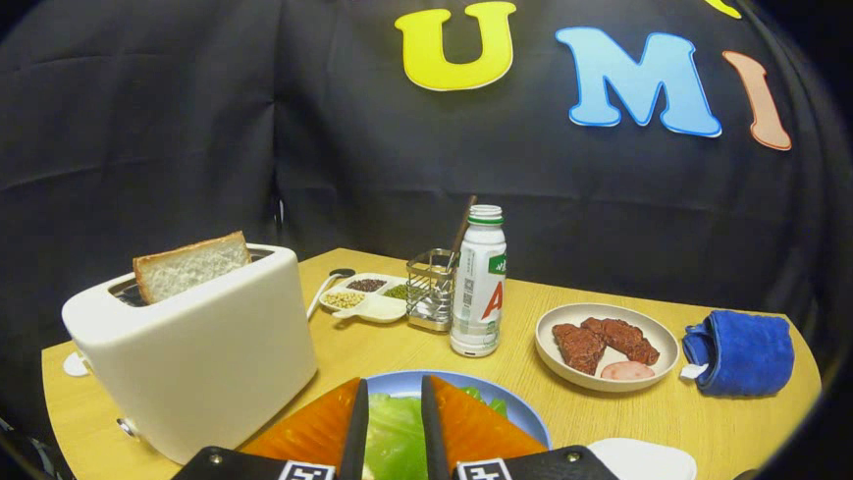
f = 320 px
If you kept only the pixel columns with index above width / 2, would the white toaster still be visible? no
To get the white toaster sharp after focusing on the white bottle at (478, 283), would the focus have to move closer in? yes
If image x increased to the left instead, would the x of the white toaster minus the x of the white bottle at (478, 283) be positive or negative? positive
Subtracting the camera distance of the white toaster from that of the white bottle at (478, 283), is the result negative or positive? positive
